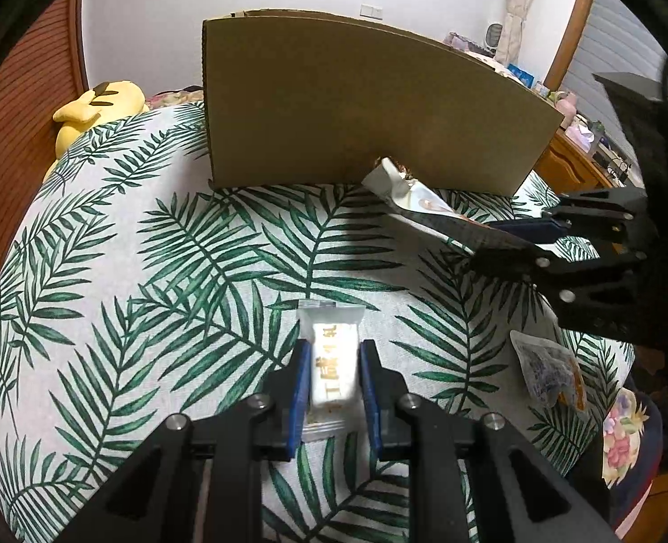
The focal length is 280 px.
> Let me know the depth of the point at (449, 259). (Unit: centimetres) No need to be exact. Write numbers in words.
Eighteen centimetres.
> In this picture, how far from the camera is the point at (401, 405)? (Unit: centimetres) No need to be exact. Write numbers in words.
Eight centimetres.
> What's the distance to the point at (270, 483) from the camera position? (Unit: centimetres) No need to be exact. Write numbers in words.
Nine centimetres.
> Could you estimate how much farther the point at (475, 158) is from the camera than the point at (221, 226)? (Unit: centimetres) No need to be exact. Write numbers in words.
Four centimetres.
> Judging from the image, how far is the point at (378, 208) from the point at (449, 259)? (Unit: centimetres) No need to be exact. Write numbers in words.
Six centimetres.
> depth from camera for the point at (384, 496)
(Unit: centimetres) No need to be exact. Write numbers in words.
Nine centimetres.
